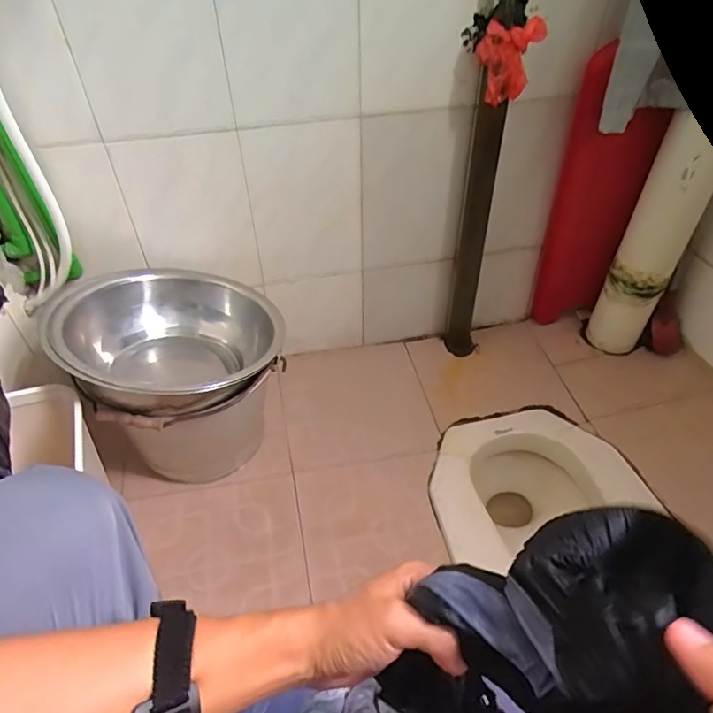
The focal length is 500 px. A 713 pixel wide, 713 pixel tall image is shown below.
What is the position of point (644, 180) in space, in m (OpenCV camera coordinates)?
(0.529, -0.324, 0.926)

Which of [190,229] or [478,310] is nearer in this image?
[190,229]

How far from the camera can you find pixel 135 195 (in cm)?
86.1

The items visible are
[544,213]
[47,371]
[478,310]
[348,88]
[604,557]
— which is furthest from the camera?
[478,310]

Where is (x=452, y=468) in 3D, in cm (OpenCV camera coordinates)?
(18.2, 21.3, 95.7)

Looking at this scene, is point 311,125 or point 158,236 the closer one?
point 311,125

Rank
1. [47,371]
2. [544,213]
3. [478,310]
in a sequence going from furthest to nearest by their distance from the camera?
[478,310], [544,213], [47,371]

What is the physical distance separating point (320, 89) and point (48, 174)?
0.433m

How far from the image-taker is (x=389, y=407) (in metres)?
1.036

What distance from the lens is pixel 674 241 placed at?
3.104 ft

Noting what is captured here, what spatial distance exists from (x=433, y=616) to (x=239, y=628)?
121 mm

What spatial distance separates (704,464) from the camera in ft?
3.031

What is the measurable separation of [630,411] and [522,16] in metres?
0.743

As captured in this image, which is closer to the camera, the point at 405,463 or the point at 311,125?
the point at 311,125

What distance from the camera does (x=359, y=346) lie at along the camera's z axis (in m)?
1.118

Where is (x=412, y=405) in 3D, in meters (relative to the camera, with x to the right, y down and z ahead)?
(0.117, 0.102, 1.045)

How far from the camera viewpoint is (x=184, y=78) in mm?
909

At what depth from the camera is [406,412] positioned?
1.033m

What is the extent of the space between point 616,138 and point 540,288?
35.2cm

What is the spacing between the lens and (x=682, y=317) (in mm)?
1073

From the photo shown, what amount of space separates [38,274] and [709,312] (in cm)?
126.9

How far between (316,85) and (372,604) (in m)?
0.727

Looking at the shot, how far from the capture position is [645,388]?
1.049m
